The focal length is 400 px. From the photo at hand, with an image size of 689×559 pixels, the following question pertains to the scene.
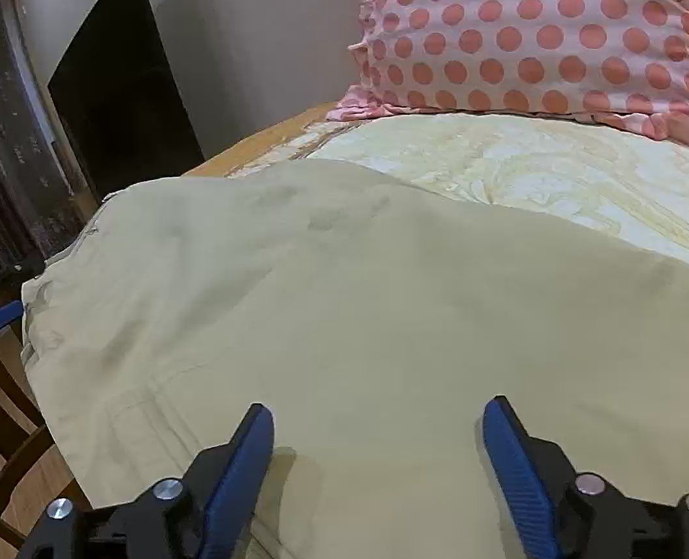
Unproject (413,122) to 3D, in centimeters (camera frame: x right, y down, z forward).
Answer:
(7.3, -17.4, 41.4)

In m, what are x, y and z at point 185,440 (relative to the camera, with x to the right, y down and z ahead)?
(-0.061, 0.059, 0.134)

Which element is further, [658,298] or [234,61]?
[234,61]

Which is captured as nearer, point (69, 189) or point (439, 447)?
point (439, 447)

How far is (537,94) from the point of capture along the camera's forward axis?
1.108ft

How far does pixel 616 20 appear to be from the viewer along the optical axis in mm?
253

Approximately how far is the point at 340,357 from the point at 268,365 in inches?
1.18

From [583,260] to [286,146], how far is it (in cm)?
40.8

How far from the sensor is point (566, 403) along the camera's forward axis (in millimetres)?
109

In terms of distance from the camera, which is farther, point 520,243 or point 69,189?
point 69,189

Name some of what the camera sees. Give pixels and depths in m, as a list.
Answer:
- pants (413, 339): 0.149 m

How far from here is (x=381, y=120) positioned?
0.457 m

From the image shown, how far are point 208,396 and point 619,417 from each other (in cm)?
15.0

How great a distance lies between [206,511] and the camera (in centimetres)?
6.6

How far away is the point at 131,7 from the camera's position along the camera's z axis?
622 mm

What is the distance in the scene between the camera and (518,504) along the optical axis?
76 mm

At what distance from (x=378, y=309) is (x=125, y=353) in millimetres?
134

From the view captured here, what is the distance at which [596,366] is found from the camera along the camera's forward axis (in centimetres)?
11.5
